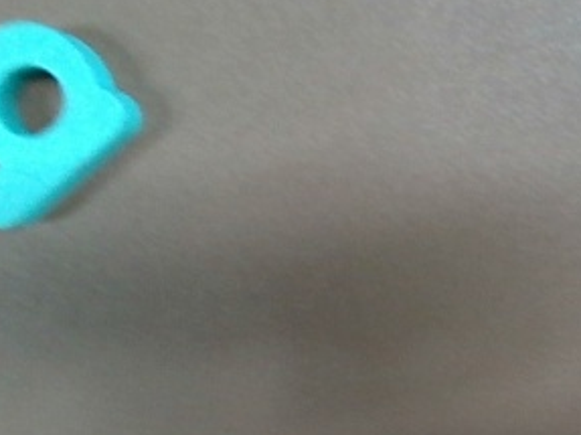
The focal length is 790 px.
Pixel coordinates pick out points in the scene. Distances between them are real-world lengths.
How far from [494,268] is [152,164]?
6.2cm

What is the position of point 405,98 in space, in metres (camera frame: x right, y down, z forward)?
(0.020, -0.020, 0.135)

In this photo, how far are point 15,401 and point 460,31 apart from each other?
106 mm

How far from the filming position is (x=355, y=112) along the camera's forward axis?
0.137 m

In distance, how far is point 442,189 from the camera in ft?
0.445

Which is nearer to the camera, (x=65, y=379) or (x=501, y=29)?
(x=501, y=29)

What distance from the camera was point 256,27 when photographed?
0.139 m

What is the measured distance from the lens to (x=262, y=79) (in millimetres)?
140

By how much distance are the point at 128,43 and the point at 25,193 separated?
0.030m

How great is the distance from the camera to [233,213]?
0.143m

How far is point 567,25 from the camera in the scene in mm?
129

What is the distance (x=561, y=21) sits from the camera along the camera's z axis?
129 millimetres

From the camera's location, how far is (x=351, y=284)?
14.0 centimetres

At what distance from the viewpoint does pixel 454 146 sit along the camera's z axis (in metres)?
0.134

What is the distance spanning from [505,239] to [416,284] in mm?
18

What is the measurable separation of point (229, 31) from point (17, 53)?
34 mm

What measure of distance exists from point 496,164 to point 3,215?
8.4 centimetres

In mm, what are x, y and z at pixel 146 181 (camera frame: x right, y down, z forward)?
(-24, -6, 146)

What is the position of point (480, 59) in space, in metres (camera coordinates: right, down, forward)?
(0.032, -0.026, 0.132)
